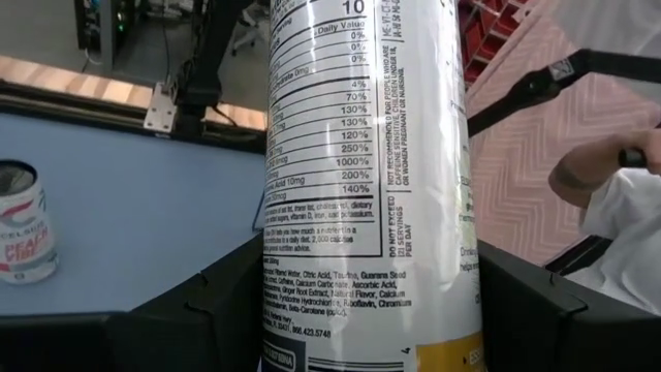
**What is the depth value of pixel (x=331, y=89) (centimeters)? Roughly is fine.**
8

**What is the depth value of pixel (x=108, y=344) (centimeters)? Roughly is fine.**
4

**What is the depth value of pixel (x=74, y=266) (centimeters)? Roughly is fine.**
48

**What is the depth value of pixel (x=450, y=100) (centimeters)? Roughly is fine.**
8

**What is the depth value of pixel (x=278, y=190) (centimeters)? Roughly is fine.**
8

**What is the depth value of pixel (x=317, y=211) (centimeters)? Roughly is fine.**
7

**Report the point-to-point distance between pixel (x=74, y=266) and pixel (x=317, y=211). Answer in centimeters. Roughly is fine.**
57

